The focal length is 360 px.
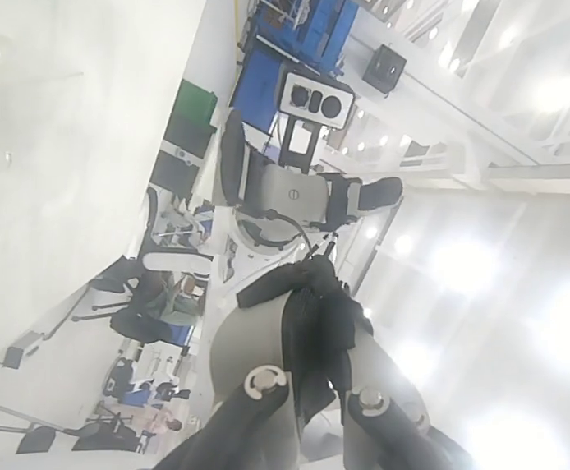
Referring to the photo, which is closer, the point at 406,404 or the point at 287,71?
the point at 406,404

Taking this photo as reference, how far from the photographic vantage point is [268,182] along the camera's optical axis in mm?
282

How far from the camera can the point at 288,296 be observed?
12.6 cm

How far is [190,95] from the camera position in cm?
254.1

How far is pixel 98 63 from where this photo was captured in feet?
1.47

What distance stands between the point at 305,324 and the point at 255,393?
0.04 meters

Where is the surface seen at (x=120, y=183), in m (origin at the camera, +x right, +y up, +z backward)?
(-0.251, 0.067, -0.638)

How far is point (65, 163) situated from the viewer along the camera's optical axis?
44.2 cm

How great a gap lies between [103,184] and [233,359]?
530 mm

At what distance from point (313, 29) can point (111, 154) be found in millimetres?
5391

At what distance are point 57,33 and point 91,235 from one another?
0.985ft

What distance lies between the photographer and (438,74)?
18.348 feet

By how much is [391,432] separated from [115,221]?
674mm

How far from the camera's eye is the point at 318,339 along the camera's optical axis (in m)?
0.12

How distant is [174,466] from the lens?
73 mm

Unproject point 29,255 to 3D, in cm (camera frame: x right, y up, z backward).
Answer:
(-26.5, -3.1, -42.4)

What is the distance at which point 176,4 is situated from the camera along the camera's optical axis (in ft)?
2.05

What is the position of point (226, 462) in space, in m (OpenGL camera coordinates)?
(-0.012, -0.047, -0.069)

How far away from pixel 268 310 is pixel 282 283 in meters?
0.01
